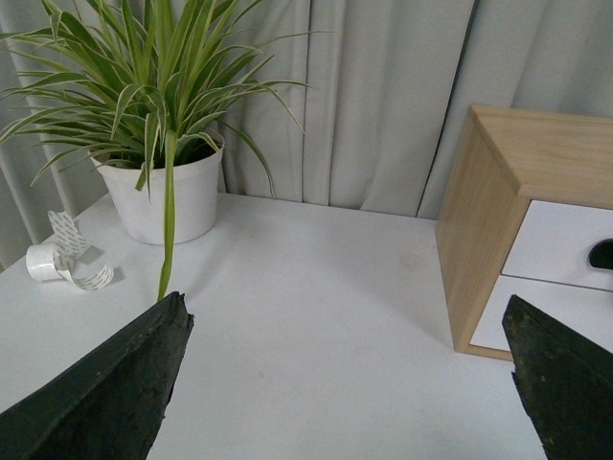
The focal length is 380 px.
How far away does the cabinet located at (x=488, y=221) sit from the point where this was shot? Answer: Roughly 37.8 cm.
I want to know how far the white table located at (x=315, y=287) is from the camera. Answer: Roughly 51.7 cm.
I want to know how far the spot at pixel (x=190, y=419) is from the camera. Answer: Roughly 35.2 cm.
quick q: the spot at pixel (x=493, y=266) under 90 cm from the cam? (Y/N) Answer: Y.
How far from the camera would you say the spot at pixel (x=536, y=229) is? Answer: Roughly 32.8 cm.
I need to know if the spot at pixel (x=219, y=127) is closer than 89 cm to the camera. (Y/N) Answer: Y.
